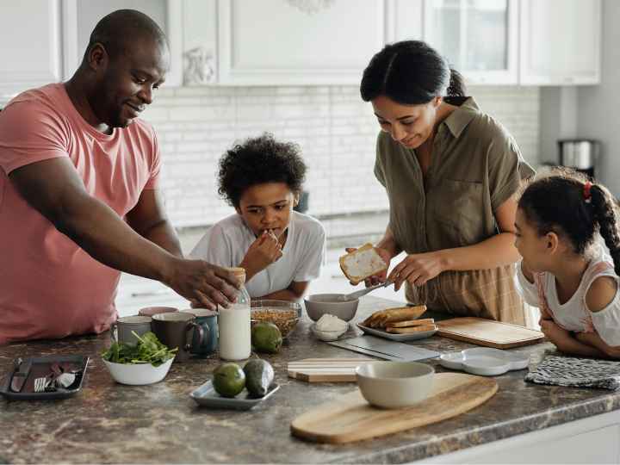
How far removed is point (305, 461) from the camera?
60.0 inches

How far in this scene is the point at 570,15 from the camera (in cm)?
549

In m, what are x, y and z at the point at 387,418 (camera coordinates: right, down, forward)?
(0.15, 0.35, 1.70)

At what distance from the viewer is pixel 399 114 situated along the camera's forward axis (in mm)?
2588

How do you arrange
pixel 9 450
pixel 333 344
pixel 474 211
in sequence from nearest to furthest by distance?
pixel 9 450
pixel 333 344
pixel 474 211

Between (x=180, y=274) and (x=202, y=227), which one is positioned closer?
(x=180, y=274)

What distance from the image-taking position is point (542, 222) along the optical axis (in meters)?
2.25

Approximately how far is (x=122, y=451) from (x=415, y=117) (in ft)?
4.62

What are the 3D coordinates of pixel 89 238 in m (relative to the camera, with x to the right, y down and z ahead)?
(-0.52, 0.02, 2.11)

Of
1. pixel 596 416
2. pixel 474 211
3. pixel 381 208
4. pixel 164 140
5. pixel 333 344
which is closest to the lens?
pixel 596 416

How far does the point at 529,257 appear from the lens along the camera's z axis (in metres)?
2.26

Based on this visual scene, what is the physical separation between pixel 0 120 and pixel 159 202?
573 mm

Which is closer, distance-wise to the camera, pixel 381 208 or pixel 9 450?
pixel 9 450

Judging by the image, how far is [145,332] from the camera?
2.13 m

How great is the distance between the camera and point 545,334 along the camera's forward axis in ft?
7.47

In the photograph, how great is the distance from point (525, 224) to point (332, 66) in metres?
2.49

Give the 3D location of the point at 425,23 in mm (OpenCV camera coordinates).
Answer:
(632, -1140, 4863)

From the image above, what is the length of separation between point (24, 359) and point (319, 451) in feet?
2.87

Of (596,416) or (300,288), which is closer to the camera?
(596,416)

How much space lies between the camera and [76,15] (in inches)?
151

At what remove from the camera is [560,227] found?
223 centimetres

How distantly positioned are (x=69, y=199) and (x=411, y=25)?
311 centimetres

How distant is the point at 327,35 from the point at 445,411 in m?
3.10
